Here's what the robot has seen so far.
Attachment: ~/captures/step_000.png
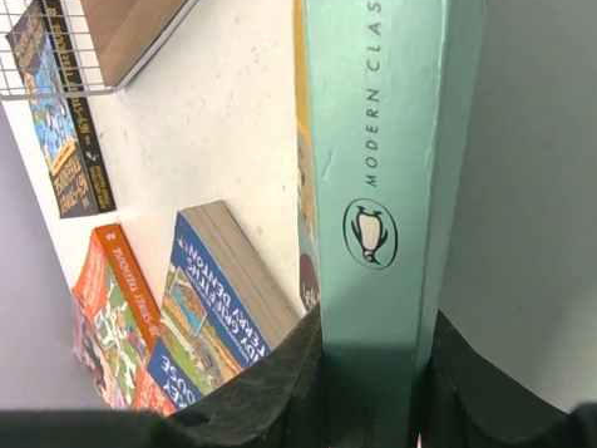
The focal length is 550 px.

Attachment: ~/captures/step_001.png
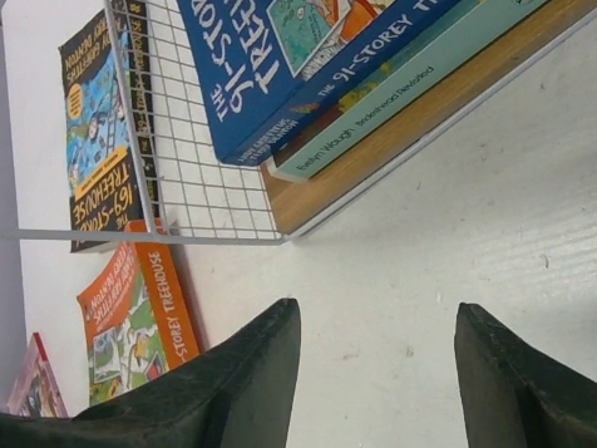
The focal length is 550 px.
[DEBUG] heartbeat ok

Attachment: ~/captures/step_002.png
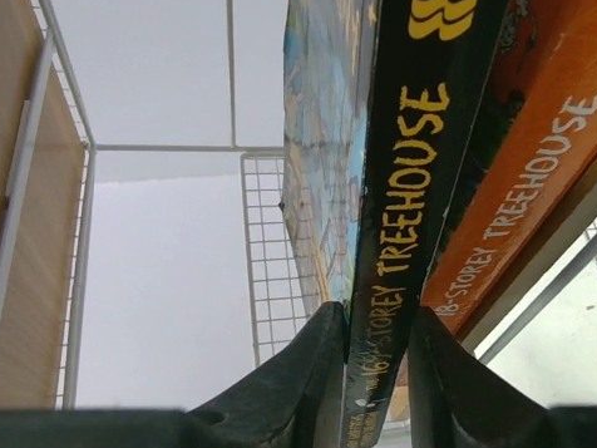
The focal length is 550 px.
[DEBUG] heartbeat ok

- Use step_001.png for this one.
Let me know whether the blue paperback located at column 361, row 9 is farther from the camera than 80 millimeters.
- yes
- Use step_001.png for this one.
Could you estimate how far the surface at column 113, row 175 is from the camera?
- about 478 millimeters
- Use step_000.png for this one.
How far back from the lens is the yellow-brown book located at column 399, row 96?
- about 71 millimeters
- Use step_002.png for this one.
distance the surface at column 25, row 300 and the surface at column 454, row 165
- about 215 millimeters
